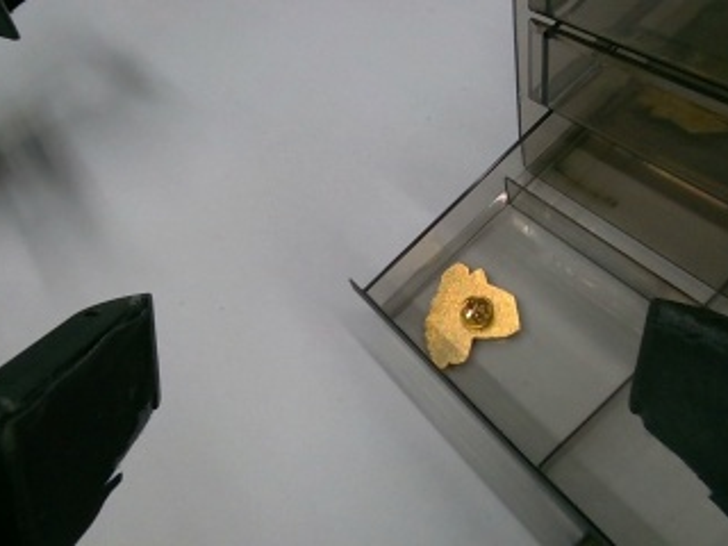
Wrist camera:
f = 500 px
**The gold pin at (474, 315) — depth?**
Its depth is about 17.4 cm.

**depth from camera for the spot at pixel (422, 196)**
20.8 cm.

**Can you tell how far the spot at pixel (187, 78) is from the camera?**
The camera is 30.2 cm from the spot at pixel (187, 78).

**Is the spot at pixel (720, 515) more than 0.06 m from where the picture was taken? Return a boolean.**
true

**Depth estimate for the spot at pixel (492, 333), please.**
Close to 17.1 cm.

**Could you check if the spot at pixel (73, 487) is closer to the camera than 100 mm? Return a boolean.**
true

